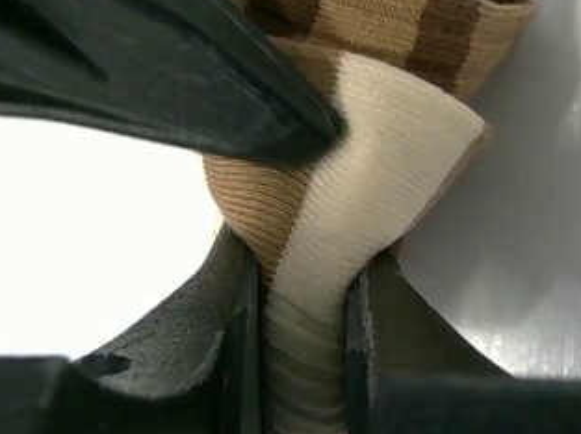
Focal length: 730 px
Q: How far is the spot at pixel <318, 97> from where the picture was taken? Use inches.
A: 4.2 inches
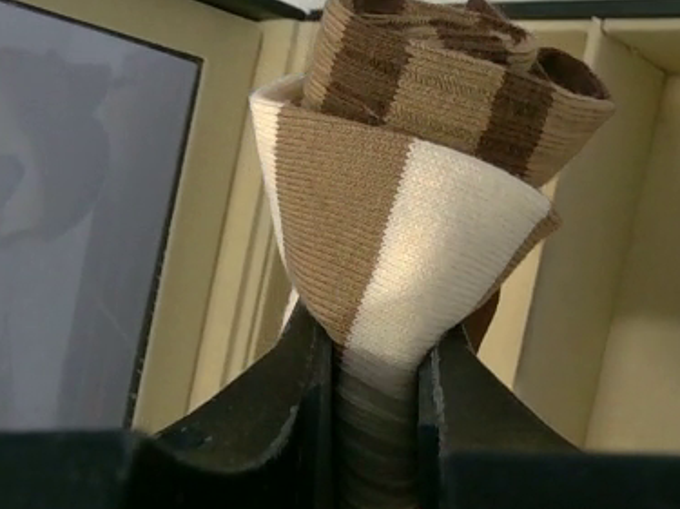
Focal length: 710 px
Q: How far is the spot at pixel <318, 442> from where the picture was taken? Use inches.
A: 2.9 inches
